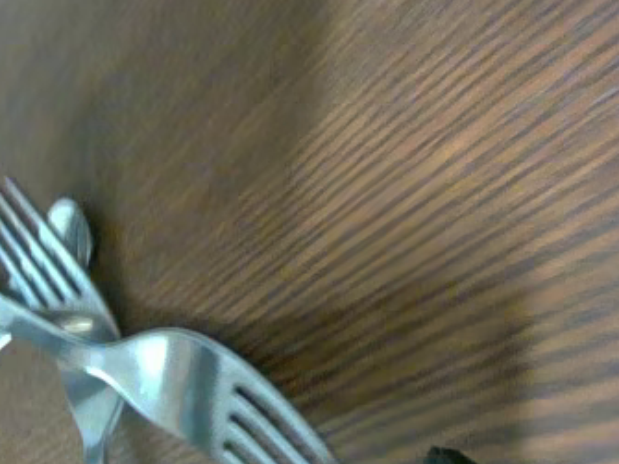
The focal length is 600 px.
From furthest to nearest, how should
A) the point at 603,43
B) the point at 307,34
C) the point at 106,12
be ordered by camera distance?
the point at 106,12 → the point at 307,34 → the point at 603,43

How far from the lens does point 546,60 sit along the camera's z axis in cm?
10.9

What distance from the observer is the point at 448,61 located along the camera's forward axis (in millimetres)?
115

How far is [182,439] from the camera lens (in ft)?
0.461

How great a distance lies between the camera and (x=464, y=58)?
0.114 metres

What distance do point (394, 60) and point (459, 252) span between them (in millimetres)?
38

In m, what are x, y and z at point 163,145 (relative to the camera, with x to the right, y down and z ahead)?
(-0.035, -0.021, 0.141)

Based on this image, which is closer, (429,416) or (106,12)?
(429,416)

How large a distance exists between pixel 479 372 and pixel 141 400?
3.00 inches

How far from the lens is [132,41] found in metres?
0.144

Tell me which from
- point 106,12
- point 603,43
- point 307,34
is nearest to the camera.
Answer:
point 603,43

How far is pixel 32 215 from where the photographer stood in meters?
0.159

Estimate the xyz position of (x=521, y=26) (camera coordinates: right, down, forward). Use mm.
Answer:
(35, -34, 110)

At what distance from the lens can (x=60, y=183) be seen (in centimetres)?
15.5

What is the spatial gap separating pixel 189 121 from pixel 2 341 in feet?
0.300

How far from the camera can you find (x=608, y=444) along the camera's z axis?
0.105 meters

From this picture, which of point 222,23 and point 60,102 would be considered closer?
point 222,23

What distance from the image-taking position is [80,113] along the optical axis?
152 mm

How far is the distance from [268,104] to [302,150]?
0.042 feet

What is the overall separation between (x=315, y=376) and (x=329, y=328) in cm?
1.1

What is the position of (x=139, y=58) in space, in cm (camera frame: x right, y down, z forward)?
(-4.2, -4.3, 14.3)

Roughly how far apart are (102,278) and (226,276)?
0.038 meters

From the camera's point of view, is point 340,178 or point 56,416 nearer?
point 340,178
